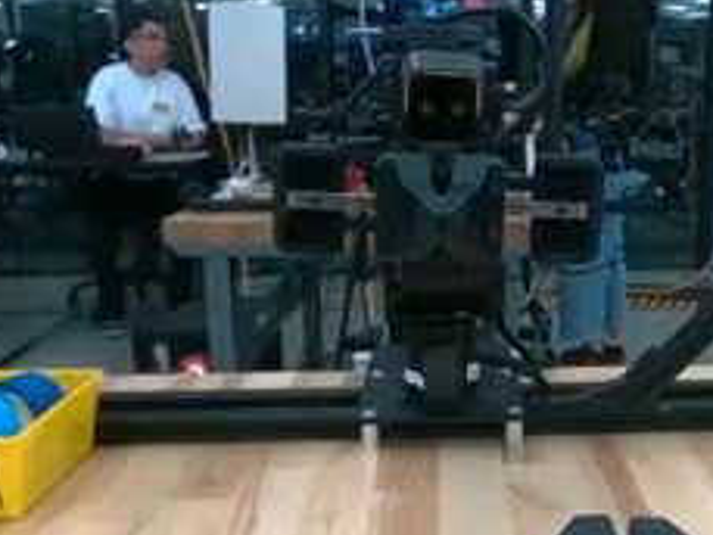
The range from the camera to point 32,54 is 4.755 m.
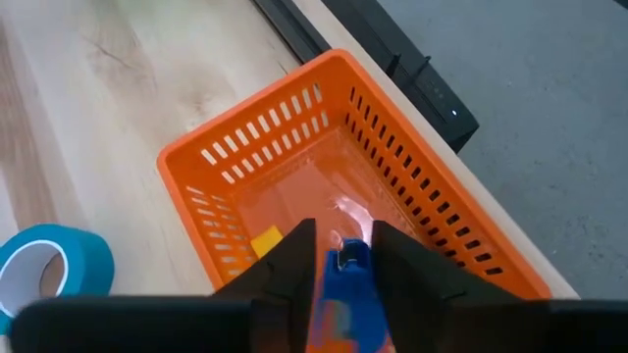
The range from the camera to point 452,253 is 0.169 m.
